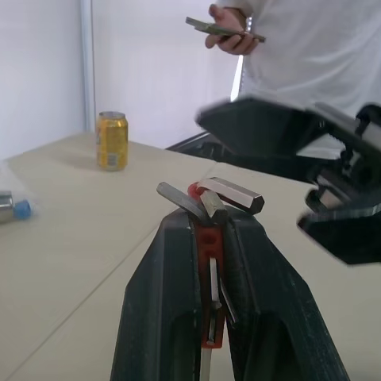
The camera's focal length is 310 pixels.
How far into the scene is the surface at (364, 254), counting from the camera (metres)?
0.110
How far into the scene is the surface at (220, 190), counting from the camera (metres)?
0.096
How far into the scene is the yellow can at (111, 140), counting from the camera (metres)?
0.625
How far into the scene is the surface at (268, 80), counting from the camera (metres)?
0.878
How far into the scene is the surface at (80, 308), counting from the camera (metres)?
0.323
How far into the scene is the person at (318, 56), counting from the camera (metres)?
0.831
